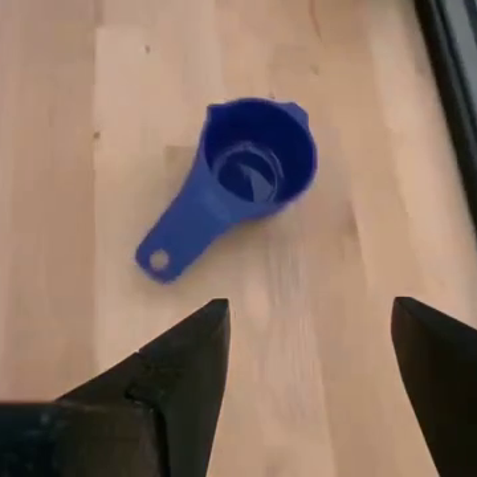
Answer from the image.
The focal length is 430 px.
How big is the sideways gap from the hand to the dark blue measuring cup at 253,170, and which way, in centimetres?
2.1 centimetres left.
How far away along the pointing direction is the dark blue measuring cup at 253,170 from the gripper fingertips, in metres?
About 0.206 metres, forward only.
